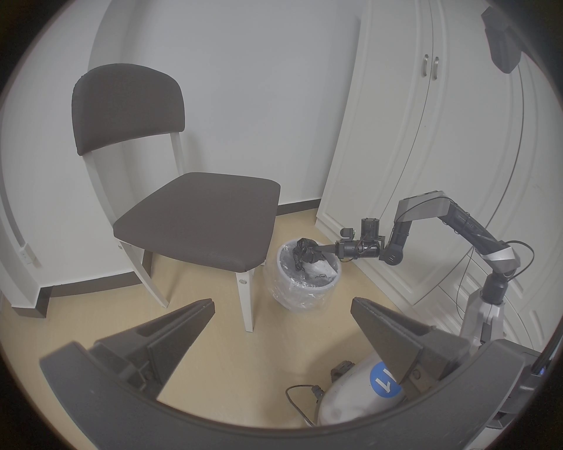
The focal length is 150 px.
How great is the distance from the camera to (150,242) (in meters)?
0.229

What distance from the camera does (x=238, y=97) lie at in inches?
22.19

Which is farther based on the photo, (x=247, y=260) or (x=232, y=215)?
(x=232, y=215)

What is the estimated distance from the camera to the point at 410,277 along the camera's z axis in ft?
1.819

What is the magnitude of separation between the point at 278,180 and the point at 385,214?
66.3 centimetres

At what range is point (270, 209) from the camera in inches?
14.03

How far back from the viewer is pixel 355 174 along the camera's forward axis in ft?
2.348

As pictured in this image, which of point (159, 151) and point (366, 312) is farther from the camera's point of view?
point (159, 151)

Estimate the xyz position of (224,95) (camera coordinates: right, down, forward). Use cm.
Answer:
(-25.7, -59.2, 52.9)

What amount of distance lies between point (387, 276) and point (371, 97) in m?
0.879

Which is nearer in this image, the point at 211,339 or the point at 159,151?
the point at 211,339

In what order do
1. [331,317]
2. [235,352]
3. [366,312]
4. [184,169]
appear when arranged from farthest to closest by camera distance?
[331,317] > [184,169] > [235,352] > [366,312]

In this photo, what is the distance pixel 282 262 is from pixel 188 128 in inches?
27.83

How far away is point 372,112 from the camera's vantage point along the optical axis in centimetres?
53.5

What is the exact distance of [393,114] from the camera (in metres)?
0.460

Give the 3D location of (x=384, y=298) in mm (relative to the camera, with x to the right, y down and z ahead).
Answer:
(557, 392, 670)

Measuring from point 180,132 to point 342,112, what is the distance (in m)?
1.030

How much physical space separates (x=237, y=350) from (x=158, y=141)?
2.961 feet

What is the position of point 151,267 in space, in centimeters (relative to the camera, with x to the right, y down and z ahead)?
(-65.9, 21.4, 60.5)

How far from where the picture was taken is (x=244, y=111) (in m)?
0.621

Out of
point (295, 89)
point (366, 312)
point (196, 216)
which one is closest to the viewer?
point (366, 312)

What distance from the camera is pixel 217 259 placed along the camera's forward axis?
0.739 ft

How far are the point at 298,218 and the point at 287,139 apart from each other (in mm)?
581
